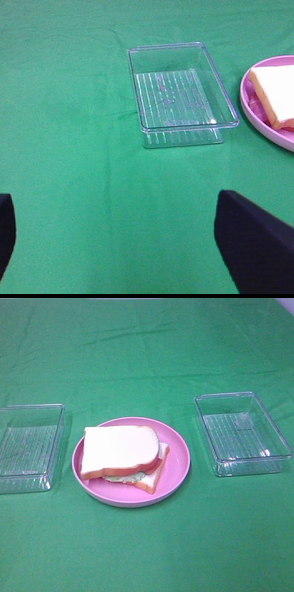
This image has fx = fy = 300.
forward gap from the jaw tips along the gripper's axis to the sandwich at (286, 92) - 33.9 cm
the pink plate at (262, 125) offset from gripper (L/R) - 21.6 cm to the right
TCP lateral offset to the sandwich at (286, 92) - 26.1 cm to the right
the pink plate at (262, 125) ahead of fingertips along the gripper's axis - 30.5 cm
